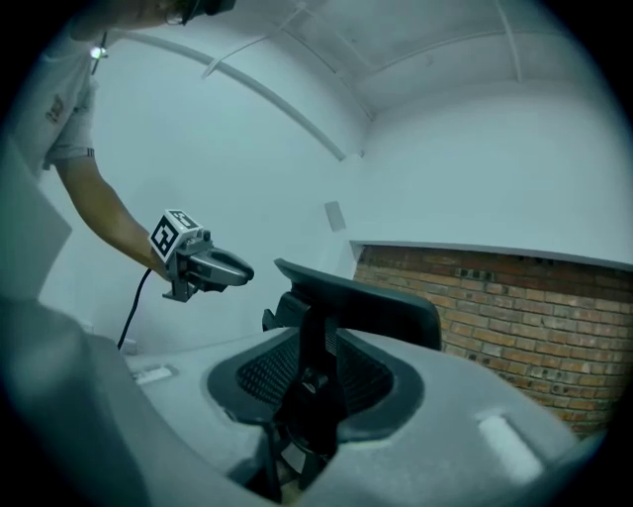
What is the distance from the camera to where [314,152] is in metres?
1.089

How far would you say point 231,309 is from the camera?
80.6cm

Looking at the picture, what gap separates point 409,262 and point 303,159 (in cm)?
107.3

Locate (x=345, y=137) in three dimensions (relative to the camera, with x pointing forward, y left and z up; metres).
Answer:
(1.222, -0.271, 1.122)

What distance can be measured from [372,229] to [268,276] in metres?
0.803

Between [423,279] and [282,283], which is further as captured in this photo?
[282,283]

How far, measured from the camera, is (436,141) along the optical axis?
2.695 ft

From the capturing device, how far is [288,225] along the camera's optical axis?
1016mm

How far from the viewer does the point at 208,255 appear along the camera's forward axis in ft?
0.783

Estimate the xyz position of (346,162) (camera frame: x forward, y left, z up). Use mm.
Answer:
(1239, -266, 829)

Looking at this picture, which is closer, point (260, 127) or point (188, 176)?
point (188, 176)

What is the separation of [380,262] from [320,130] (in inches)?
46.52

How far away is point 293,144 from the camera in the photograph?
968 mm

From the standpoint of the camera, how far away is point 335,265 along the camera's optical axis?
1.118 metres

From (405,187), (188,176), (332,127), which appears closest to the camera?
(188,176)

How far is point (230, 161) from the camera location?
0.735m

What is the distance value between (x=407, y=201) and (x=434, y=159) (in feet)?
1.334

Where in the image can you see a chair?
(366, 301)
